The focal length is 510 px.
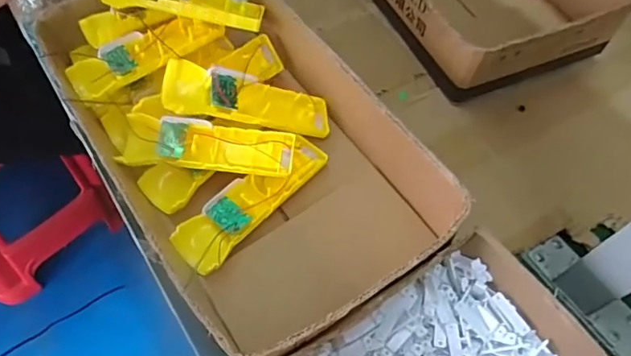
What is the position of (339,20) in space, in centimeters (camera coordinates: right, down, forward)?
(2.6, -18.8, 63.3)

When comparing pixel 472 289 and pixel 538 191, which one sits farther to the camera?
pixel 538 191

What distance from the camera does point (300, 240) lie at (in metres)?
0.49

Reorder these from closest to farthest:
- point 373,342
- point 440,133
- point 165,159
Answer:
point 373,342 → point 165,159 → point 440,133

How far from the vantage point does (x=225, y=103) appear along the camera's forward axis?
1.508 ft

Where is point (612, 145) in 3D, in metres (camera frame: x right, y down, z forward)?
(0.296, -0.032, 0.556)

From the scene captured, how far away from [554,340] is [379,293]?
0.14 meters

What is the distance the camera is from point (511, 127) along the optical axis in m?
0.57

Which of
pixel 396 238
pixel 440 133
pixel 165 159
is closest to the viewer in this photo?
pixel 165 159

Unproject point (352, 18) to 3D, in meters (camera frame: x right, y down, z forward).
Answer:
(0.042, -0.190, 0.635)

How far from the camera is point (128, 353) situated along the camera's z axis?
1085mm

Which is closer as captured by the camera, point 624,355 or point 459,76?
point 624,355

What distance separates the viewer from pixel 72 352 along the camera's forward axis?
1.04 meters

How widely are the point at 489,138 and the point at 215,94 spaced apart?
0.29 metres

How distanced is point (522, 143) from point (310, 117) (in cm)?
22.4

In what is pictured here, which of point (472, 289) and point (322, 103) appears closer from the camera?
point (472, 289)

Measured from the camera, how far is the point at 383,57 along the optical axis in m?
0.61

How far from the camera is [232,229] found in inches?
17.57

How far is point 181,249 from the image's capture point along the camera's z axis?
0.44 m

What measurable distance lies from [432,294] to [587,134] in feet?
0.87

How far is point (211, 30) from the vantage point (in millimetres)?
537

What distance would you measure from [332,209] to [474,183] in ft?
0.49

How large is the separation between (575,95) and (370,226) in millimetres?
279
